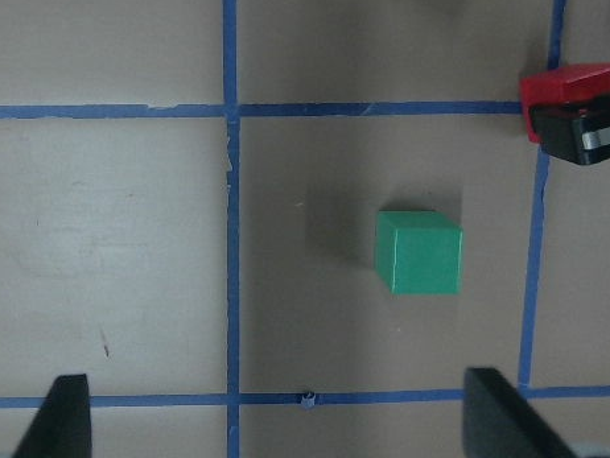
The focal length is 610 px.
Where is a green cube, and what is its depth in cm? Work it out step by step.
Location: (419, 242)
Edge pixels: (375, 252), (461, 252)
Span in the image = 461 - 375 = 86 px
Actual span ~ 6.3 cm
Depth = focal length * actual span / span in the image = 610 * 6.3 / 86 = 44.7 cm
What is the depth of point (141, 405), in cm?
50.4
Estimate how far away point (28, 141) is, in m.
0.461
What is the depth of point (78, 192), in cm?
46.9
